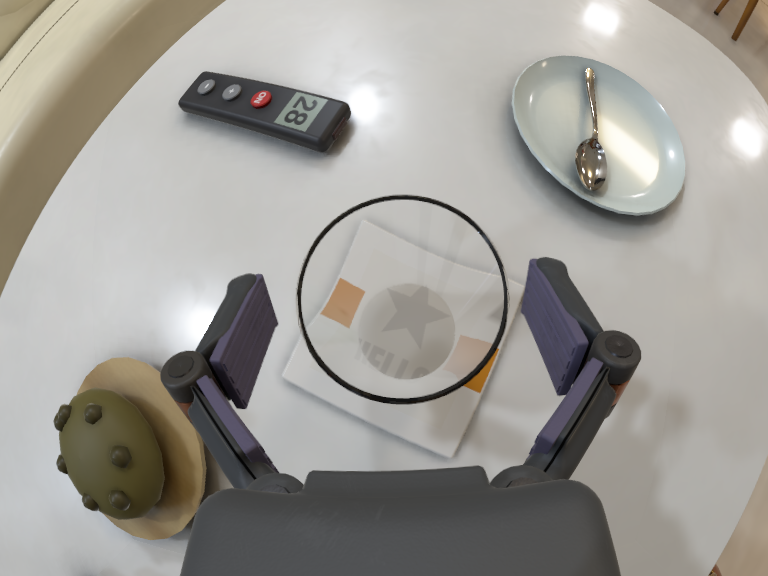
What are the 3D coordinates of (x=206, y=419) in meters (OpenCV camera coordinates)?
(-0.047, 0.034, 0.086)

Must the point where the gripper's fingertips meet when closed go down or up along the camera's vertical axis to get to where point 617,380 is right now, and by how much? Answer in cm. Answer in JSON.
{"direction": "down", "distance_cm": 2.4}

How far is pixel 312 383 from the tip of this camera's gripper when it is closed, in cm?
11.7

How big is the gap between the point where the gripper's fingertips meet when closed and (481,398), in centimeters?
12.1

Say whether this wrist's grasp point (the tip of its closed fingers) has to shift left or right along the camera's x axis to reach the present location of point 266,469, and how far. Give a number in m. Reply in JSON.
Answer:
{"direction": "left", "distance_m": 0.032}

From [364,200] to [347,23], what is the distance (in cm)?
21.3

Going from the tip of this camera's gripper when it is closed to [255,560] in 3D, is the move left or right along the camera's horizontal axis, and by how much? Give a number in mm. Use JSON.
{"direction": "left", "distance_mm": 24}

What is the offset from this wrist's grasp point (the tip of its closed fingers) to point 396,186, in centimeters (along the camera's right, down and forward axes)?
(0.4, -7.3, 12.1)

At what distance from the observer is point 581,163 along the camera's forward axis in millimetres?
242

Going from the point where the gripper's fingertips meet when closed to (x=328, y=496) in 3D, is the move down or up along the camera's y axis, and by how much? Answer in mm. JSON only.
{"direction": "down", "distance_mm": 33}

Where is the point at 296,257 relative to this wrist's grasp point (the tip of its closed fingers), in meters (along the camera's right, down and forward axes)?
(-0.065, -0.022, 0.114)

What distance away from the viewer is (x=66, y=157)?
49.0 centimetres

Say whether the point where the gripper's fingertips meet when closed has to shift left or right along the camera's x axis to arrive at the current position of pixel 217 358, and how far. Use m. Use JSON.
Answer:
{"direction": "left", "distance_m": 0.052}

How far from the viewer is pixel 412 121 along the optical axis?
0.888 feet

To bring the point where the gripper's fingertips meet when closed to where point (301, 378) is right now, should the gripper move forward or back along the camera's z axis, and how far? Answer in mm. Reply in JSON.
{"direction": "forward", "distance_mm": 90}

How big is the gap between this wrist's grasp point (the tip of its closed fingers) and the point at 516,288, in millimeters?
123

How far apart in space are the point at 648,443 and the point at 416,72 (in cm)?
34.6

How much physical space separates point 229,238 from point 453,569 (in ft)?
0.86

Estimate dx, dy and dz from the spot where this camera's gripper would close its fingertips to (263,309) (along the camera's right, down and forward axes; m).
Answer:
(-0.048, 0.007, -0.007)

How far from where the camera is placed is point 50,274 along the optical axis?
0.27 meters
